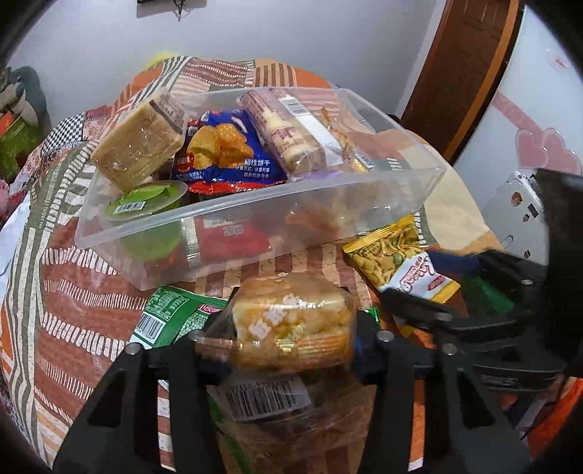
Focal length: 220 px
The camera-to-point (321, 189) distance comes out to 4.4 in.
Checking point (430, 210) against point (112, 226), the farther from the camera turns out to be point (430, 210).
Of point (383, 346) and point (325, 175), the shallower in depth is point (383, 346).
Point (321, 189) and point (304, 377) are 3.5 in apart.
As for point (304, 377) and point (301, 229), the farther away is point (301, 229).
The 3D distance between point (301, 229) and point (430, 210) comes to 7.1 in.
